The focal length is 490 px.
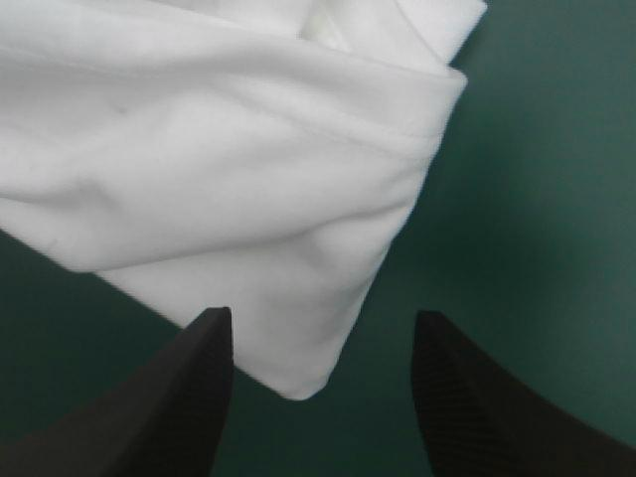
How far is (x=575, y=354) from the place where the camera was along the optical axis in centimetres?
16.5

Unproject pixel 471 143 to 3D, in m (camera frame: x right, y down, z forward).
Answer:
(0.052, -0.024, 0.165)

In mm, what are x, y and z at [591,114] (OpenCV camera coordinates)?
(86, -31, 154)

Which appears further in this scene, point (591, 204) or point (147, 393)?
point (591, 204)

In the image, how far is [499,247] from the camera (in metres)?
0.17

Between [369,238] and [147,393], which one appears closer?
[147,393]

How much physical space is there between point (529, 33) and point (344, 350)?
0.13 metres

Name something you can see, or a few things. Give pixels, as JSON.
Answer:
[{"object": "T-shirt", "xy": [228, 190]}]

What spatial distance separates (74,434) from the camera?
6.8cm

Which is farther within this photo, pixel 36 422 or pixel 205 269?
pixel 36 422

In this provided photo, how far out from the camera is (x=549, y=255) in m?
0.16

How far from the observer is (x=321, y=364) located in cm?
19.1

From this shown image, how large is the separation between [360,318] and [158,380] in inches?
4.35

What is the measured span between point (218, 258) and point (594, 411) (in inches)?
5.62

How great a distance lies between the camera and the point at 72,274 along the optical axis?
0.22 meters

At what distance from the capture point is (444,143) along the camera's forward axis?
168 mm

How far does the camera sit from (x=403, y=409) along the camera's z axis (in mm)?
185

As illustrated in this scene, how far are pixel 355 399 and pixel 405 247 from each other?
0.06 m
